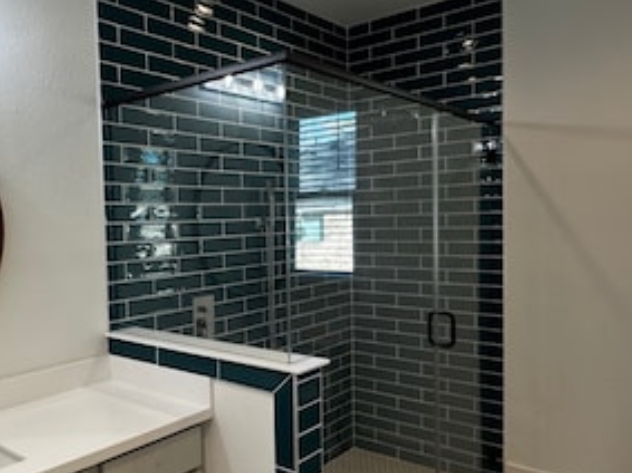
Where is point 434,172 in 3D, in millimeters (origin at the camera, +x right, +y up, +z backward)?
(519, 298, -2896)

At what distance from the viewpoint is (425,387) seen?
299 cm

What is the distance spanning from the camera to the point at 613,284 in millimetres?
2982

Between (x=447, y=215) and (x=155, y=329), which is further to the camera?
(x=447, y=215)

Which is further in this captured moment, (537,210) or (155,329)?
(537,210)

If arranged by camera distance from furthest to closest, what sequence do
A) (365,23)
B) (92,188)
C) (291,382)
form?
(365,23) → (92,188) → (291,382)

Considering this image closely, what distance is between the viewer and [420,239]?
293 centimetres

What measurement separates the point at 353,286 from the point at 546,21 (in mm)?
1642

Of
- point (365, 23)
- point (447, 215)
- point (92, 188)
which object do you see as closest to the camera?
point (92, 188)

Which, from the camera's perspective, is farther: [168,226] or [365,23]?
[365,23]

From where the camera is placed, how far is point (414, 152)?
2.83 meters

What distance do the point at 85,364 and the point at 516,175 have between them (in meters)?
2.32

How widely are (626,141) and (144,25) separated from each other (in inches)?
87.9

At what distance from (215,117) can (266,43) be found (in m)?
0.92

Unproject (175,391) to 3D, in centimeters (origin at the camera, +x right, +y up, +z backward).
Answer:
(-51, -55, -197)

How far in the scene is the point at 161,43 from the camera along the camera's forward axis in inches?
96.2

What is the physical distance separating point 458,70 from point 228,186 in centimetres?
155

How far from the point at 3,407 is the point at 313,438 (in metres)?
1.06

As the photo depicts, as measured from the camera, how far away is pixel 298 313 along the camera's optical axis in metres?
2.09

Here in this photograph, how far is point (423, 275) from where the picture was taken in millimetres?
2937

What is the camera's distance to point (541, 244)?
3.13 meters

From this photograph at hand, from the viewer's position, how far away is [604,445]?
3036mm

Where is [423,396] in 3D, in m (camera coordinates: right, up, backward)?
(0.49, -0.80, -2.99)
